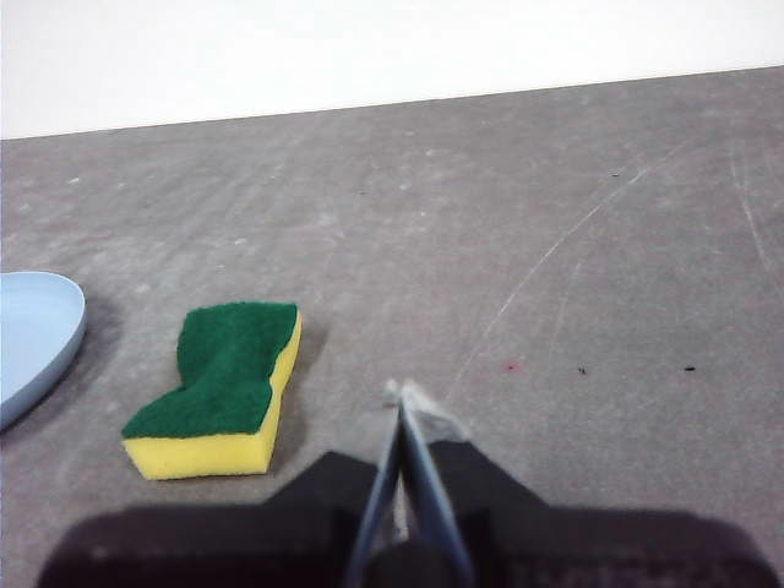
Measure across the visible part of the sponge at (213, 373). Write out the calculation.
Real size ≈ 9.9 cm
Opposite edges: (188, 477), (231, 303)
Size in pixels = √((231 − 188)² + (477 − 303)²) = 179 px
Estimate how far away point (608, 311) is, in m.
0.337
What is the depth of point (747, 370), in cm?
28.4
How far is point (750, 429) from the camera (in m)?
0.255
